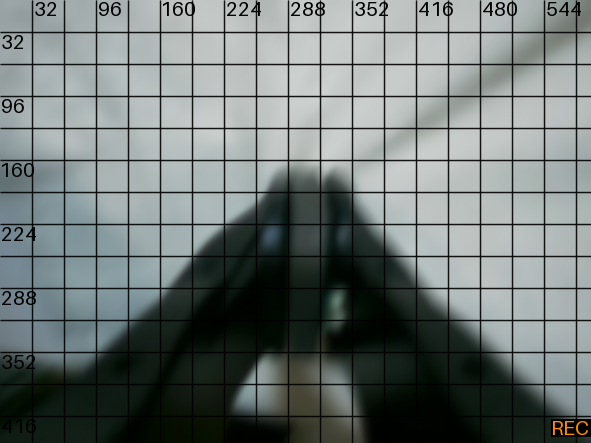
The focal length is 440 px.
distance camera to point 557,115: 10 cm
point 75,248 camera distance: 16 cm
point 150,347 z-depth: 7 cm
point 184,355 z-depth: 7 cm
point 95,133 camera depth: 14 cm
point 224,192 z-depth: 14 cm
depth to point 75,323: 17 cm
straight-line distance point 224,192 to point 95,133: 5 cm
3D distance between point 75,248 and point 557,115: 16 cm
